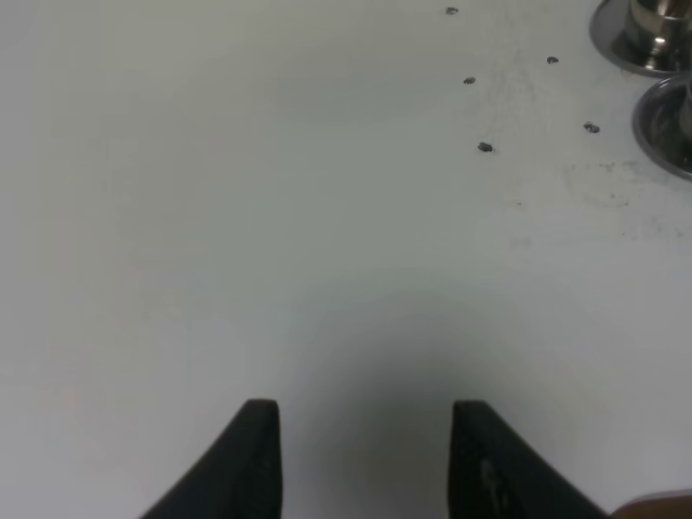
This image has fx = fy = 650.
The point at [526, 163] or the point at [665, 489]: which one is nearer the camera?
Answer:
The point at [665, 489]
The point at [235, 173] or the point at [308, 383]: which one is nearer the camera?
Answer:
The point at [308, 383]
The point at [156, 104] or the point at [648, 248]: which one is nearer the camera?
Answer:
The point at [648, 248]
